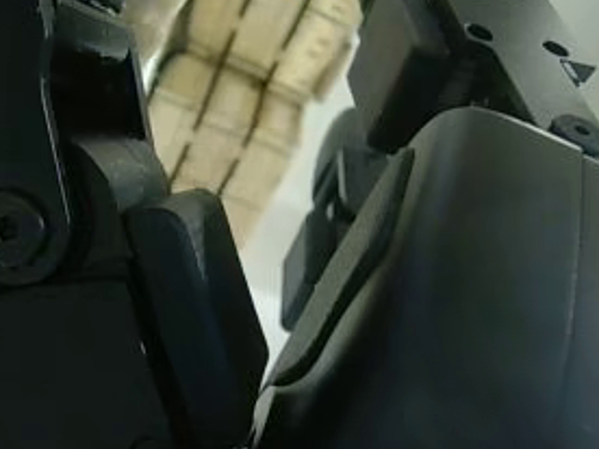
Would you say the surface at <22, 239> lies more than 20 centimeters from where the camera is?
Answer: nope
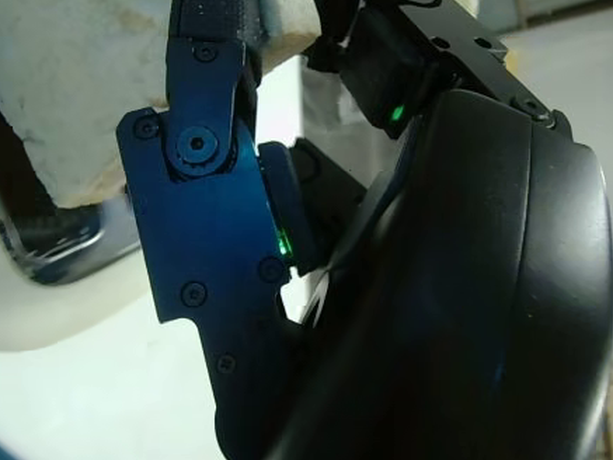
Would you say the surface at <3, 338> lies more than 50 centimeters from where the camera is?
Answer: nope
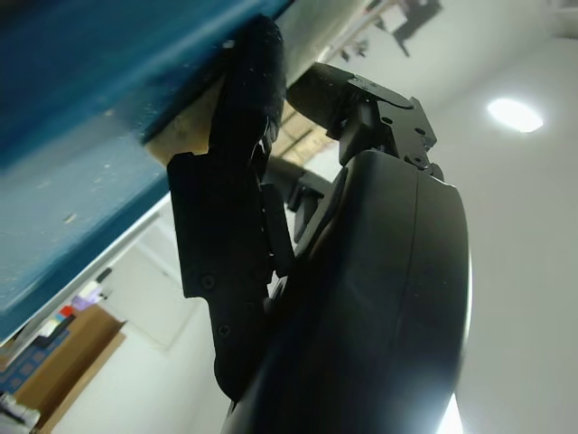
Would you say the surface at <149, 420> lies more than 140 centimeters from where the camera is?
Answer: yep
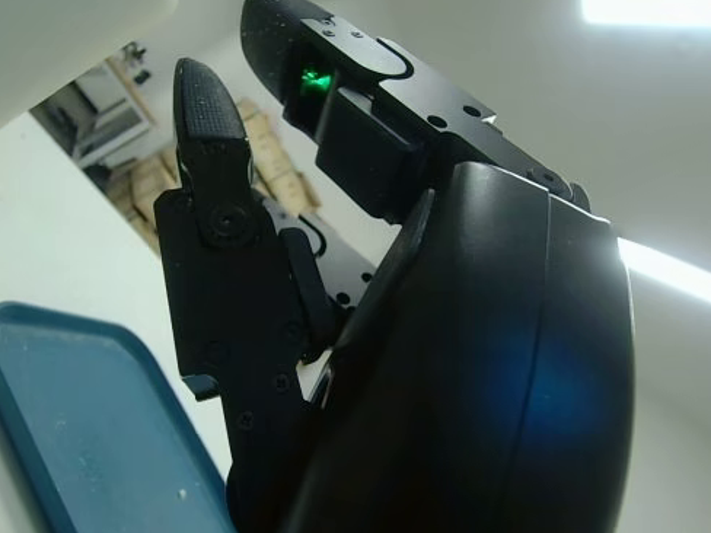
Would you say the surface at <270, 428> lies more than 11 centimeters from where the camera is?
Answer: nope
